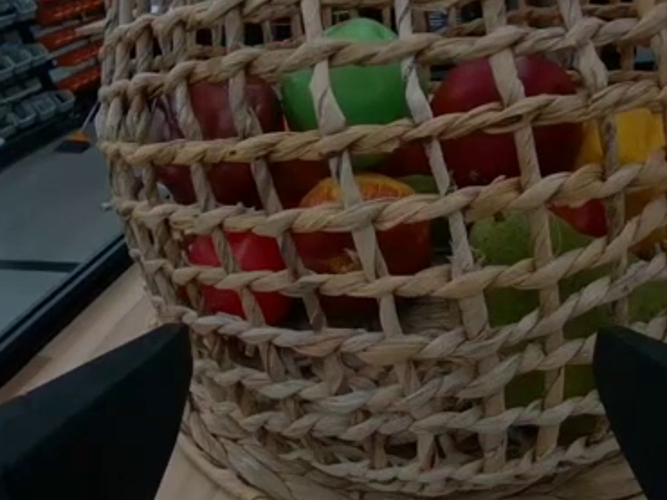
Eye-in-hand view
Along the approach axis only, how far from the fingertips to the red round fruit @ (258, 257)?
A) 10 cm
B) 5 cm
A)
Along the line the hand is pointing, how far ahead of the fingertips does the basket @ (393, 419) lie?
A) 15 cm
B) 8 cm
B)
How much higher or lower than the tool line is the basket @ (393, 419), as seen by the wrist camera?
A) 7 cm down
B) 7 cm up
A)
How far do the fingertips need to slide left or right to match up with the red round fruit @ (258, 257)?
A) 4 cm left
B) 4 cm right
A)
